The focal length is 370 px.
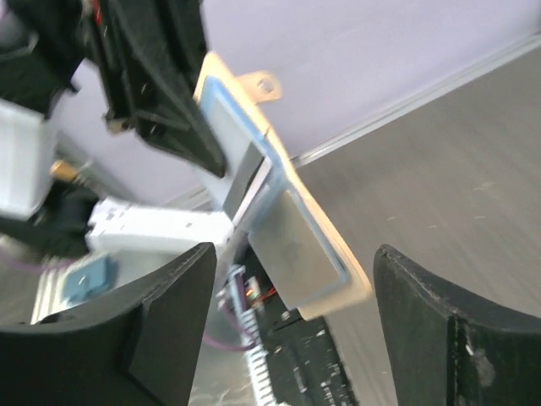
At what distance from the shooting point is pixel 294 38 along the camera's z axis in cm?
68.2

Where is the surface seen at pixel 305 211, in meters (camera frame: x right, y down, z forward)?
(0.019, 0.005, 0.198)

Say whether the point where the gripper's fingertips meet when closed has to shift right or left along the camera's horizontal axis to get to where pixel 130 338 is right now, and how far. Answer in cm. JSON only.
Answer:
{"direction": "left", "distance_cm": 3.8}

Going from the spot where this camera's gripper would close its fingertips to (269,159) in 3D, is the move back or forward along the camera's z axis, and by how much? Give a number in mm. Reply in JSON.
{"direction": "forward", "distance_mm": 56}

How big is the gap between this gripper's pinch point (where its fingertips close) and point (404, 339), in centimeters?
5.7

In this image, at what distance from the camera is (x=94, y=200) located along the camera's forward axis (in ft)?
1.71

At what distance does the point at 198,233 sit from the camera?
51.3 cm

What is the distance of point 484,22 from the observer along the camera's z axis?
2.437 ft

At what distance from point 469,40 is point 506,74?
0.402 ft

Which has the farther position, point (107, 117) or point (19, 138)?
point (19, 138)

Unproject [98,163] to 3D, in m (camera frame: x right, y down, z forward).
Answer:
(-0.345, -0.079, 0.764)

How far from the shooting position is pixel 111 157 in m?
0.76

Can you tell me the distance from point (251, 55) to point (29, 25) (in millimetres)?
440

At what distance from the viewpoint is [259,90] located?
0.794 feet

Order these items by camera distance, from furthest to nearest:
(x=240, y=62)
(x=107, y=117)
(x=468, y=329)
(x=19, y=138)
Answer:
(x=240, y=62)
(x=19, y=138)
(x=107, y=117)
(x=468, y=329)

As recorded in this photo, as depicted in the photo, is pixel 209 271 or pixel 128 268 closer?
pixel 209 271

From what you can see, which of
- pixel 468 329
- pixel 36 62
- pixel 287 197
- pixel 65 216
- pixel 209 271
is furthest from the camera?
pixel 65 216

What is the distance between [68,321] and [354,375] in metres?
0.49

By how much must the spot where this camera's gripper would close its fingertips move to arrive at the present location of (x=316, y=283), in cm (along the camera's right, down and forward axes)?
(1.9, 2.9, 6.9)

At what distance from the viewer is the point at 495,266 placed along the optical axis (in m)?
0.49

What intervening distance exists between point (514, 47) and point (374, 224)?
1.695 feet

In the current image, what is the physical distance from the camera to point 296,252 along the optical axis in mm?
224

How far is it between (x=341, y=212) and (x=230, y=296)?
25.0 centimetres

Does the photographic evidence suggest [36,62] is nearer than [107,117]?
No

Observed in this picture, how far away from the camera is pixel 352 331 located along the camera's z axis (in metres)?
0.53

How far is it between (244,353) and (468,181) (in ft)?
1.52

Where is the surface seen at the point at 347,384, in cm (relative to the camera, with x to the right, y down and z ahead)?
(10.6, 24.8, 48.8)
